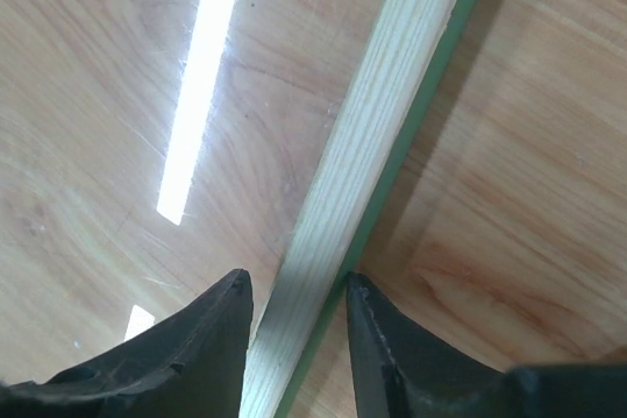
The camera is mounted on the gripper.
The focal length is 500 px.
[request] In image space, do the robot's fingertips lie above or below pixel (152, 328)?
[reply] In the picture, the robot's fingertips are above pixel (152, 328).
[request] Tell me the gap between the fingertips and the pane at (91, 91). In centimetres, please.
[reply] Estimated at 10.3 centimetres.
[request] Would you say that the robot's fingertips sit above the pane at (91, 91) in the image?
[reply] No.
